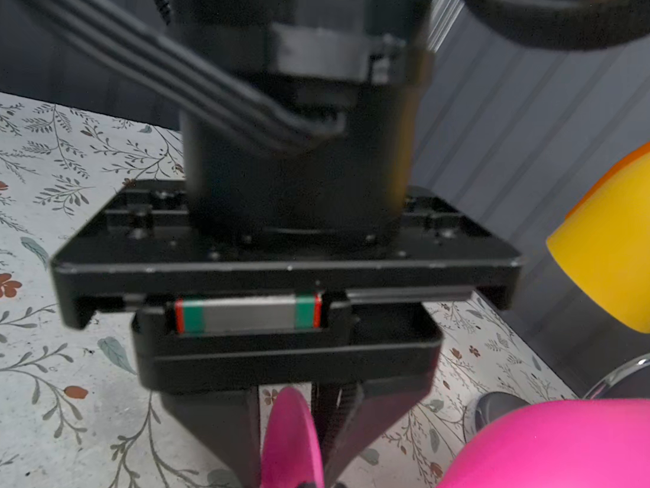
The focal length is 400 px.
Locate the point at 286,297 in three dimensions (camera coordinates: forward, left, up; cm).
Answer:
(8.2, 0.8, -1.1)

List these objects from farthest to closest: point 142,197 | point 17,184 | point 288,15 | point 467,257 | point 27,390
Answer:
1. point 17,184
2. point 27,390
3. point 142,197
4. point 467,257
5. point 288,15

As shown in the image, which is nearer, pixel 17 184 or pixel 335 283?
pixel 335 283

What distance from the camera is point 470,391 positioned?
0.404 metres

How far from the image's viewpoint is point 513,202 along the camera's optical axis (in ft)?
2.079

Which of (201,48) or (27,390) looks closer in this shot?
(201,48)

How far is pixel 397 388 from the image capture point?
0.320 feet

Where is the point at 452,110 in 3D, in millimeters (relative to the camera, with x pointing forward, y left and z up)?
(705, -217, 212)

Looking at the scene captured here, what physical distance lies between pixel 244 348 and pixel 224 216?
1.04 inches

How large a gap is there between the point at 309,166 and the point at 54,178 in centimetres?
34.1

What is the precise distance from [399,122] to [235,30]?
0.110ft

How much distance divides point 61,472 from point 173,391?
153mm

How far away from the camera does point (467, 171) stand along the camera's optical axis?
0.684m

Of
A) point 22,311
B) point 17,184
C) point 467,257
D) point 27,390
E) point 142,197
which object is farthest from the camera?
point 17,184

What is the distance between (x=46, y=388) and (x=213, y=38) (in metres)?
0.214

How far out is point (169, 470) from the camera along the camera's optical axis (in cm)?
20.4

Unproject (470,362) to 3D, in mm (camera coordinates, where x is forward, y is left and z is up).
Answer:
(447, -165, -129)

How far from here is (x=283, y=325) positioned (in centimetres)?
8.3

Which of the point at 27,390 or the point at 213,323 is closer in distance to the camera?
the point at 213,323

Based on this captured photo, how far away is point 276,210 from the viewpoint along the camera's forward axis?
8.0 centimetres

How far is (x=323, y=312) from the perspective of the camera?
0.280 ft

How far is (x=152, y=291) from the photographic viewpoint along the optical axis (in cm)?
7.6
